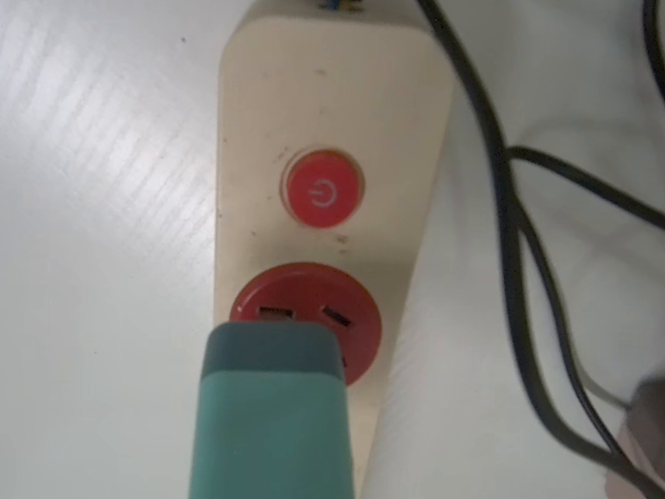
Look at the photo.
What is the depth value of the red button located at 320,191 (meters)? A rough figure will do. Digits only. 0.11
